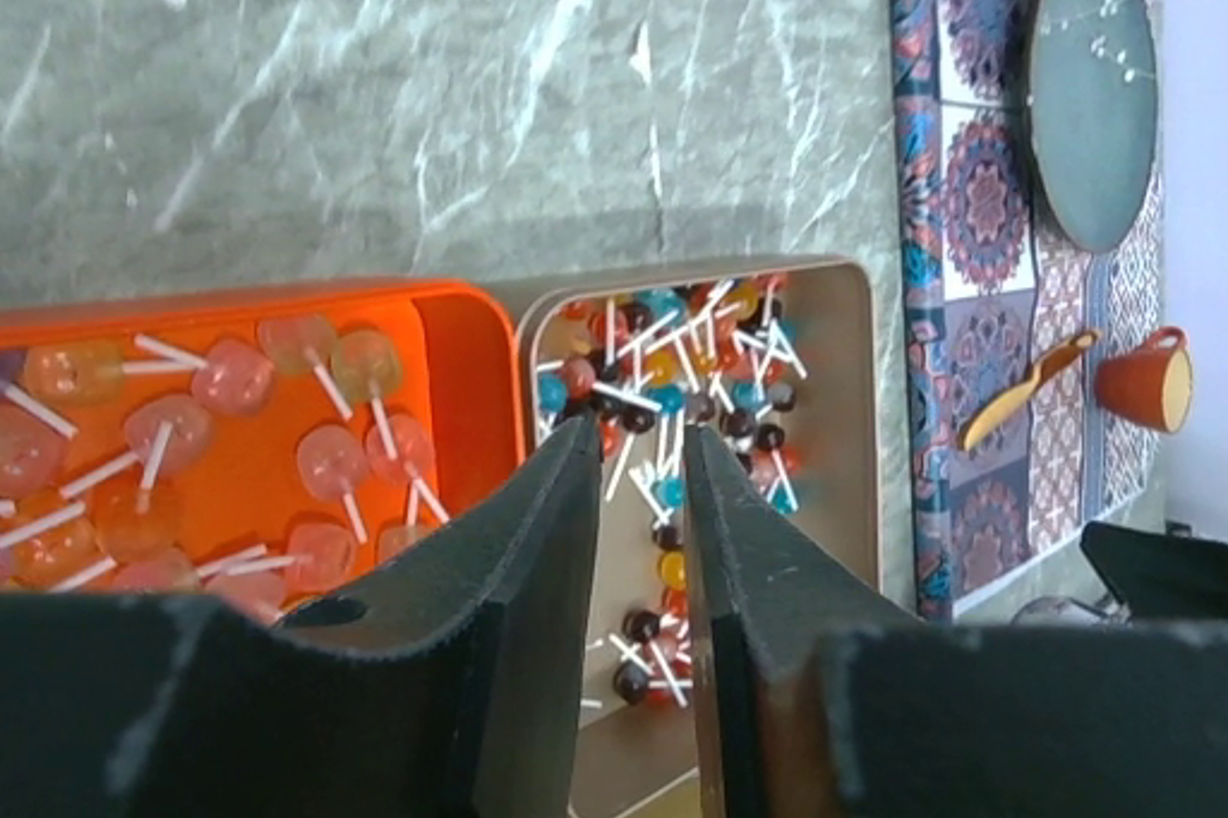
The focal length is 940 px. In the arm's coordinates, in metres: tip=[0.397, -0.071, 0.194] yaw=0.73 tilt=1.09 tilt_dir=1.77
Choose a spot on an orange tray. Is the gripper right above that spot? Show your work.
Orange tray: at (454, 339)
Spot straight below the gripper: (246, 383)
Error right in the image ≈ 0.057 m
Error up in the image ≈ 0.013 m
Image right, in the arm's axes = (cos(yaw), sin(yaw)) = (cos(0.73), sin(0.73)) = (0.745, 0.667)
Image up, in the arm's axes = (-sin(yaw), cos(yaw)) = (-0.667, 0.745)
Move = error right × image right + error up × image up = 0.057 × (0.745, 0.667) + 0.013 × (-0.667, 0.745) = (0.034, 0.048) m
Goal = tip + move = (0.397, -0.071) + (0.034, 0.048) = (0.431, -0.023) m
Distance to move = √(0.034² + 0.048²) = 0.059 m
Lined up (within 0.02 m)? 0.059 ≥ 0.02, so no
